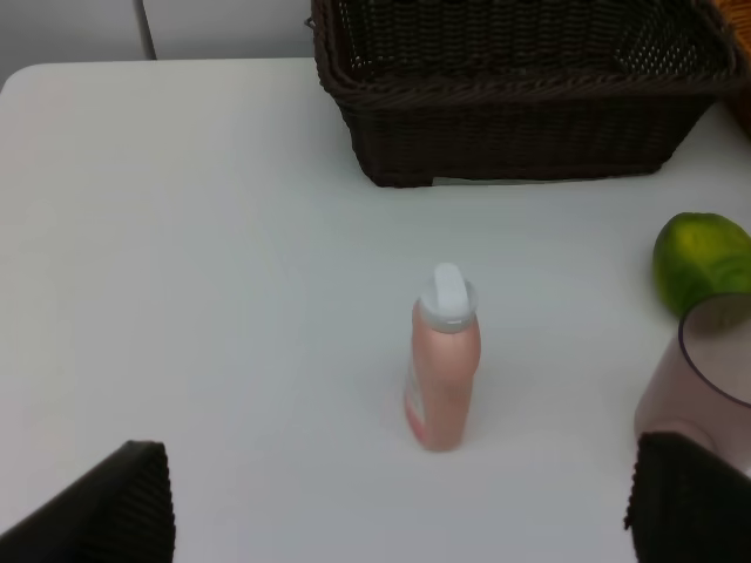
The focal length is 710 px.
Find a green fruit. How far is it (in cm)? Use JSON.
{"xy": [702, 251], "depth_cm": 43.7}
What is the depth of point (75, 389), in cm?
42.1
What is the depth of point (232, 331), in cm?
45.1
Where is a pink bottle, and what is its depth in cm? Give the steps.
Position in the image: (444, 364)
Edges: (412, 354), (479, 361)
Size in the image = sqrt((479 - 412)^2 + (361 - 354)^2) = 67 px
Physical size ≈ 3.4 cm
Depth = focal length * physical size / size in the image = 710 * 3.4 / 67 = 36.0 cm
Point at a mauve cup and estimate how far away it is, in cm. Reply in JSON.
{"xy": [697, 395], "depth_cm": 33.4}
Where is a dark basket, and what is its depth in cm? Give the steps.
Position in the image: (450, 88)
Edges: (330, 93), (728, 93)
Size in the image = 728 - 330 = 398 px
Physical size ≈ 25.4 cm
Depth = focal length * physical size / size in the image = 710 * 25.4 / 398 = 45.3 cm
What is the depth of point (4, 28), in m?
0.63
